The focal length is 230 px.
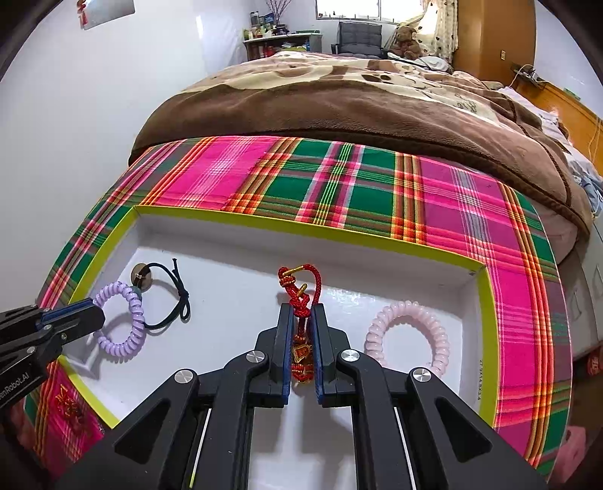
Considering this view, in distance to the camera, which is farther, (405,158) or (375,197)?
(405,158)

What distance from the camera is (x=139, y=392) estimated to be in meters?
0.10

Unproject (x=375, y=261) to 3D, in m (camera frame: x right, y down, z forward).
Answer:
(0.046, 0.005, 0.136)

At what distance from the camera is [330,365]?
0.250 feet

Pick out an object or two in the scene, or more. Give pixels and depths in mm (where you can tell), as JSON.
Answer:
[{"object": "black cord", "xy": [169, 297]}, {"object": "purple spiral hair tie", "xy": [122, 320]}, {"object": "pink spiral hair tie", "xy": [409, 338]}, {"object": "red knotted charm", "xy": [299, 290], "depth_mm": 136}, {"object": "tray", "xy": [301, 228], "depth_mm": 139}]

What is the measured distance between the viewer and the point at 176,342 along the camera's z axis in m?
0.13

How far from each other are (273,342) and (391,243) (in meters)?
0.09

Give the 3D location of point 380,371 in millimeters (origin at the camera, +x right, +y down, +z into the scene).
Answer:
(28, 41, 69)

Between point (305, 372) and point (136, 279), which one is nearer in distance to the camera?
point (305, 372)

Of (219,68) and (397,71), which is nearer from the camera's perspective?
(397,71)

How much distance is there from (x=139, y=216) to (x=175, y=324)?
11.1 centimetres

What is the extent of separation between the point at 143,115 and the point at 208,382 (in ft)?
5.59

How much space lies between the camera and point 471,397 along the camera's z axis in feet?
0.27

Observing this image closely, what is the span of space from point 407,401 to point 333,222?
0.14 m

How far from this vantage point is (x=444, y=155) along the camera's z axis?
16.90 inches

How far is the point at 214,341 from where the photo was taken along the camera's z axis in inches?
5.05

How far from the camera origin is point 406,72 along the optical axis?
0.80 m

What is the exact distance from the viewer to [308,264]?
0.14m
